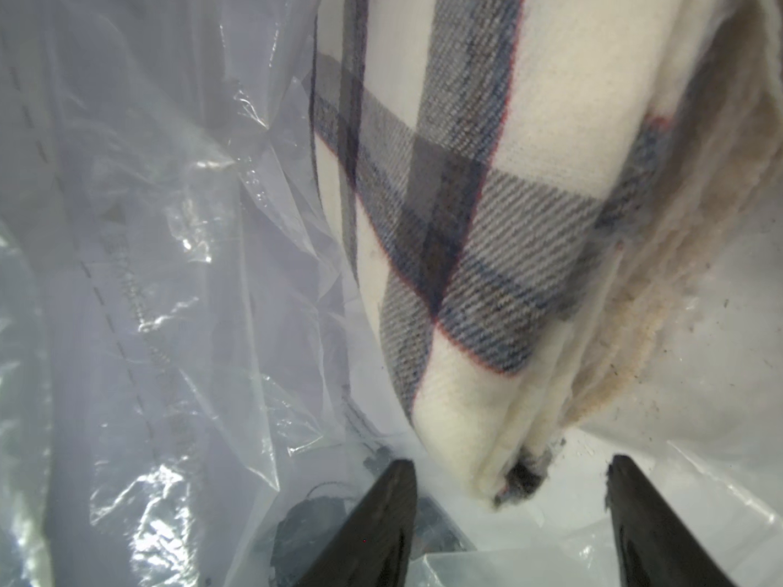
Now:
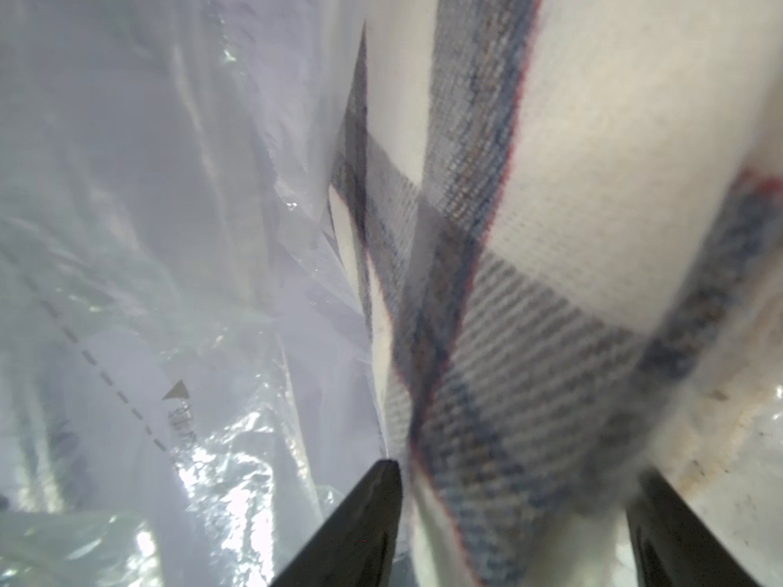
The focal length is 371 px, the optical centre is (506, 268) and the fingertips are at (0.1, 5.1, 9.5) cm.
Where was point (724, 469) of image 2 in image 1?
[635, 377]
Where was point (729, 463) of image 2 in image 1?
[639, 371]
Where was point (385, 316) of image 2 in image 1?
[376, 244]
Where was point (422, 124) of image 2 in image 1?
[419, 79]
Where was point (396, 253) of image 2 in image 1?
[389, 188]
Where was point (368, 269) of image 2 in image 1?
[355, 210]
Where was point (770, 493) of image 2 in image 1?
[668, 396]
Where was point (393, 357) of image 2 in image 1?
[395, 271]
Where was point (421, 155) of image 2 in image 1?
[417, 104]
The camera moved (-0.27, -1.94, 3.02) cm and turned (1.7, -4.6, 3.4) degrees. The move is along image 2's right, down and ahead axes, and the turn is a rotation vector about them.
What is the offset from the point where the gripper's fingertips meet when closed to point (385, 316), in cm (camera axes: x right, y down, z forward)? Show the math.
Match in image 1: (376, 244)
Lens distortion: small, but non-square pixels can throw off triangulation
Estimated depth: about 12.7 cm
Right of the camera = (x - centre x) * depth / focal length = (385 - 506) * 12.7 / 371 = -4.1 cm
Down from the camera = (y - centre y) * depth / focal length = (316 - 268) * 12.7 / 371 = 1.6 cm
Offset = (right, down, depth) - fingertips = (-4.1, 1.6, 12.7) - (0.1, 5.1, 9.5) = (-4.2, -3.5, 3.2) cm
Between the fingers? no
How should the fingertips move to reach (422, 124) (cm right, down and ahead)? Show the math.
Match in image 1: (419, 79)
Lens distortion: small, but non-square pixels can throw off triangulation
Estimated depth: about 8.8 cm
Right of the camera: about -2.0 cm
Down from the camera: about -3.2 cm
Offset = (right, down, depth) - fingertips = (-2.0, -3.2, 8.8) - (0.1, 5.1, 9.5) = (-2.1, -8.3, -0.7) cm
Between the fingers? no
